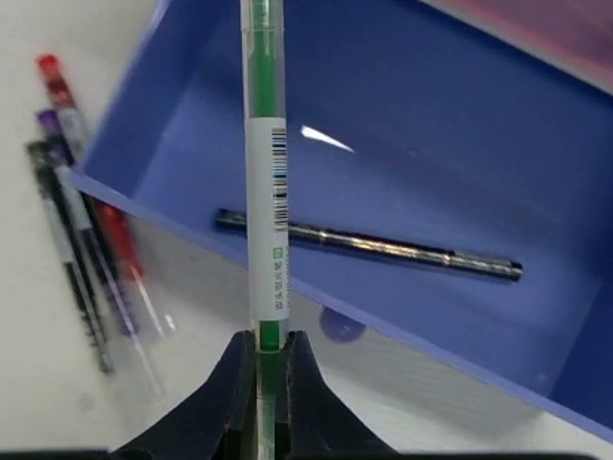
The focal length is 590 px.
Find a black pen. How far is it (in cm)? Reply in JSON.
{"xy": [57, 214], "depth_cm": 26.6}
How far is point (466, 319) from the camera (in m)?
0.276
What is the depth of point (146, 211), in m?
0.195
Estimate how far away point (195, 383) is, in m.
0.270
